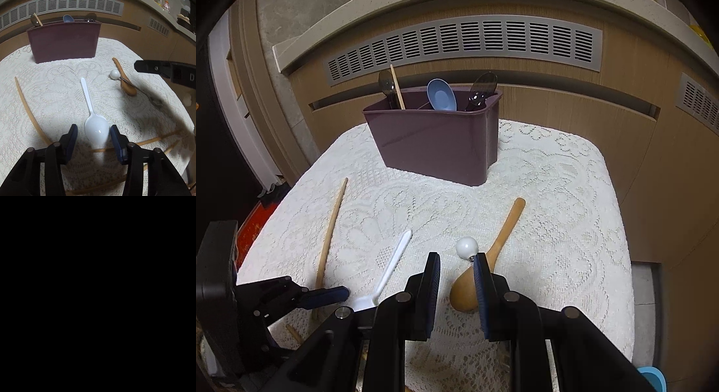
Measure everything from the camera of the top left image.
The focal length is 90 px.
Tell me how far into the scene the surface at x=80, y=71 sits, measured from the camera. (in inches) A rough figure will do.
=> 8in
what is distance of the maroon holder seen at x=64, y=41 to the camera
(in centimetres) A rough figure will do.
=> 18cm
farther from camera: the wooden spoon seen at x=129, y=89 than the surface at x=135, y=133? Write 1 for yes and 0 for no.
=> 1
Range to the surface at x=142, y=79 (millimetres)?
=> 221mm
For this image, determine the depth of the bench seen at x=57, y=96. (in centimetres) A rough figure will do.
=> 15cm
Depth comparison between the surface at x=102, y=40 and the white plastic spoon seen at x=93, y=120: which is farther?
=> the surface at x=102, y=40
